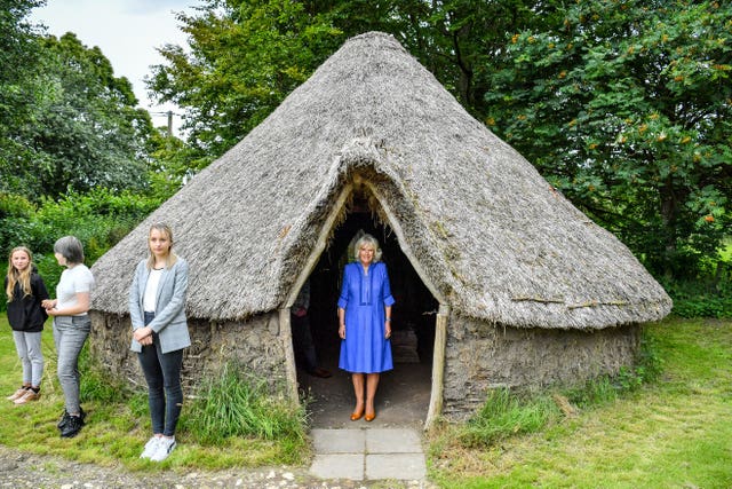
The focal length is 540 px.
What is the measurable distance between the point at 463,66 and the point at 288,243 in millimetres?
10648

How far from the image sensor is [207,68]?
1573 centimetres

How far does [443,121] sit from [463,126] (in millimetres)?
396

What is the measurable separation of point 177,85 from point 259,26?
3.38m

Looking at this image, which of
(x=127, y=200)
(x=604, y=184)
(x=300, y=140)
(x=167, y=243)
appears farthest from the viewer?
(x=127, y=200)

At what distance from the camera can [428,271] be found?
5.23m

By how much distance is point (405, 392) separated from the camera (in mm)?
6539

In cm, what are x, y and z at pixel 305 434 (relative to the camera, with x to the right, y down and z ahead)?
(-57, 179, 513)

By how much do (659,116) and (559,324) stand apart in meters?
5.23

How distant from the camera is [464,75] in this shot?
14.4m

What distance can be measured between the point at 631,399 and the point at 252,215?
481 centimetres

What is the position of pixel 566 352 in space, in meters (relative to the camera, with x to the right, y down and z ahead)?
(2.15, 1.15, 5.82)

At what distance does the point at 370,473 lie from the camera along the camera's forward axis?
4.53 metres

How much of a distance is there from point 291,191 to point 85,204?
1266 cm

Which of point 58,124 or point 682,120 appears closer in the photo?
point 682,120

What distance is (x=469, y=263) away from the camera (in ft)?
17.8

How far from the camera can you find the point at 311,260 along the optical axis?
523 centimetres

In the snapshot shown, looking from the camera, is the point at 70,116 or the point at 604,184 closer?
the point at 604,184

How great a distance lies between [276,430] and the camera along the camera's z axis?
4.96 metres

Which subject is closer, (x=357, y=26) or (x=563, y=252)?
(x=563, y=252)

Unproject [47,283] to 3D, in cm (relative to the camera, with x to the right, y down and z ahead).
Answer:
(-673, 82, 1147)

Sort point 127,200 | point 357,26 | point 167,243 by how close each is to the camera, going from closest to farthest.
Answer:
point 167,243, point 357,26, point 127,200

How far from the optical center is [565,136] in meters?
10.7
